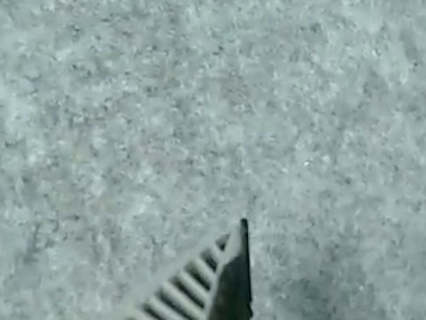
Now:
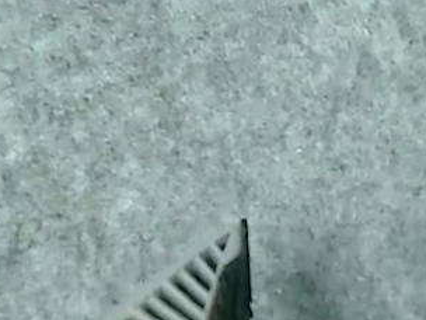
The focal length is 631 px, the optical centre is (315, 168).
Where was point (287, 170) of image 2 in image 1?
[295, 182]
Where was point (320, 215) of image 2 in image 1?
[324, 225]
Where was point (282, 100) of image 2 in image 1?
[292, 115]
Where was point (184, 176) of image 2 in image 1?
[196, 184]
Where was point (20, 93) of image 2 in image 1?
[42, 99]
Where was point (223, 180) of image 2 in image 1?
[234, 189]
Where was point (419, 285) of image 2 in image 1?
[417, 296]
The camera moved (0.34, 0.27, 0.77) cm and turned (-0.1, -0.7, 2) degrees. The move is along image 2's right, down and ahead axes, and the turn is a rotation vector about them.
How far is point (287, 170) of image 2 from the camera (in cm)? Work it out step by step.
In image 1: (295, 182)
Lens distortion: small
Corrected for the turn = (295, 182) rotated by (0.1, 0.7, -2) degrees = (303, 181)
Parallax in x = 303 − 287 = 16 px
Pixels from centre = 303 − 315 = -12 px
Depth = (focal length × move right − pixels from centre × move ahead) ÷ parallax = (631 × 0.34 − (-12) × 0.77) ÷ 16 = (214.54 − (-9.24)) ÷ 16 = 223.78 ÷ 16 = 14.0 cm
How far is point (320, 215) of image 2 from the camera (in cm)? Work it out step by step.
In image 1: (324, 225)
Lens distortion: small
Corrected for the turn = (324, 225) rotated by (0.1, 0.7, -2) degrees = (334, 223)
Parallax in x = 334 − 320 = 14 px
Pixels from centre = 334 − 315 = 19 px
Depth = (focal length × move right − pixels from centre × move ahead) ÷ parallax = (631 × 0.34 − 19 × 0.77) ÷ 14 = (214.54 − 14.63) ÷ 14 = 199.91 ÷ 14 = 14.3 cm
